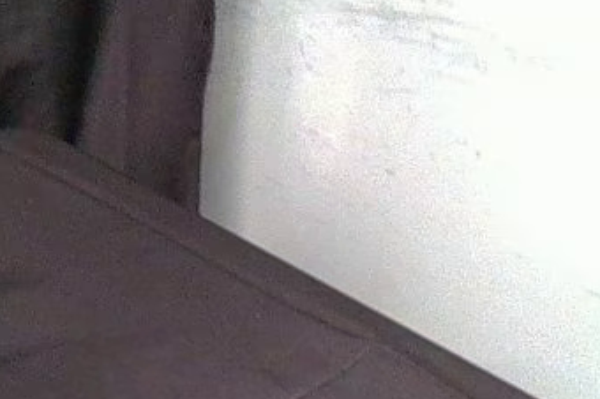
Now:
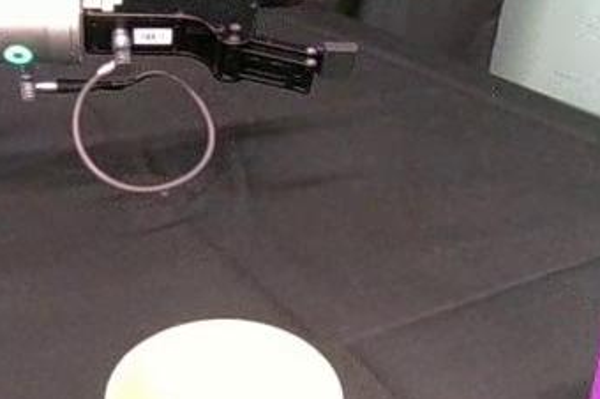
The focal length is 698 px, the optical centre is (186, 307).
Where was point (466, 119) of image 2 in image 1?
[155, 267]
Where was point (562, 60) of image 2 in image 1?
[267, 167]
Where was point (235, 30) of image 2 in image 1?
out of view
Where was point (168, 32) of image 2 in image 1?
out of view
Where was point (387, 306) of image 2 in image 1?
out of view
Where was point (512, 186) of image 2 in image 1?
[185, 348]
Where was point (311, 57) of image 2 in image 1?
out of view
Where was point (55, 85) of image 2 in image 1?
out of view
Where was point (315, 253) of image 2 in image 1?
out of view
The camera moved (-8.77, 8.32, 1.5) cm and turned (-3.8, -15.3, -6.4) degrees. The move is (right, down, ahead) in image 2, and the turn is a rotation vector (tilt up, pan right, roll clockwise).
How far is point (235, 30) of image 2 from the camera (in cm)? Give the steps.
In image 1: out of view, so can't triangulate
Depth by eye ≈ 36.7 cm
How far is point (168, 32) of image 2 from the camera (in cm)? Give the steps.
In image 1: out of view, so can't triangulate
Depth by eye ≈ 37.6 cm
